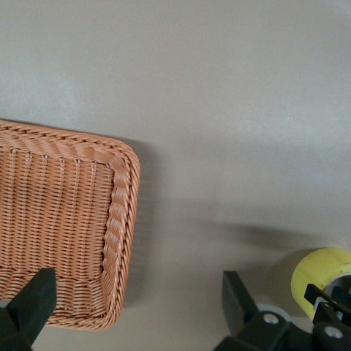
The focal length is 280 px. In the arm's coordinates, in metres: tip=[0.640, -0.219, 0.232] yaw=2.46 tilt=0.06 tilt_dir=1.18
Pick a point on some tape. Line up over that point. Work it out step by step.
Tape: pixel (330, 266)
Going straight down, the gripper lands at: (147, 198)
Gap right in the image ≈ 0.243 m
Gap up in the image ≈ -0.090 m
Image right, in the arm's axes = (cos(yaw), sin(yaw)) = (cos(2.46), sin(2.46)) = (-0.777, 0.630)
Image up, in the arm's axes = (-sin(yaw), cos(yaw)) = (-0.630, -0.777)
Move = gap right * image right + gap up * image up = 0.243 * (-0.777, 0.630) + (-0.090) * (-0.630, -0.777) = (-0.132, 0.223) m
Goal = tip + move = (0.640, -0.219) + (-0.132, 0.223) = (0.508, 0.004) m
Length of the move = sqrt((-0.132)^2 + 0.223^2) = 0.259 m
Already lined up (within 0.02 m)? 0.259 >= 0.02, so no
